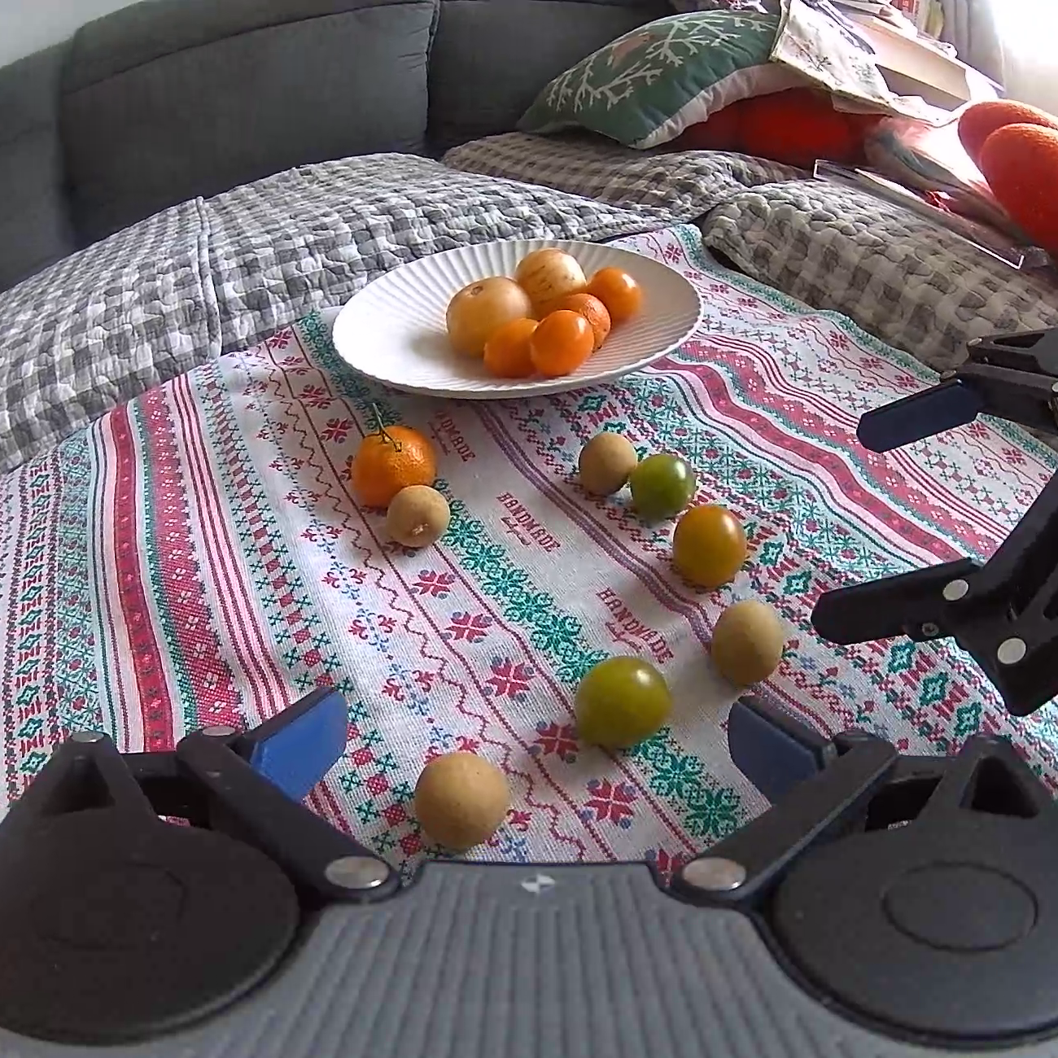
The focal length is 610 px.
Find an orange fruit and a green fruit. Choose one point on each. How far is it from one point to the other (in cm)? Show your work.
Orange fruit: pixel (394, 456), depth ≈ 25.1 cm
Green fruit: pixel (625, 699), depth ≈ 17.5 cm
Gap across the image ≈ 12.1 cm
Depth gap = 25.1 - 17.5 = 7.6 cm
Straight-line distance = √(gap across the image² + depth gap²) = √(12.1² + 7.6²) = 14.3 cm
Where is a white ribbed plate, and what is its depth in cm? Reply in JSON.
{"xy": [390, 332], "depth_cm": 34.0}
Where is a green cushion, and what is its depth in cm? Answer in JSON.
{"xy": [666, 75], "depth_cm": 48.8}
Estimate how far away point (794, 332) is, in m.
0.35
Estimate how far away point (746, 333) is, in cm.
35.5
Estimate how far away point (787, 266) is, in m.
0.43
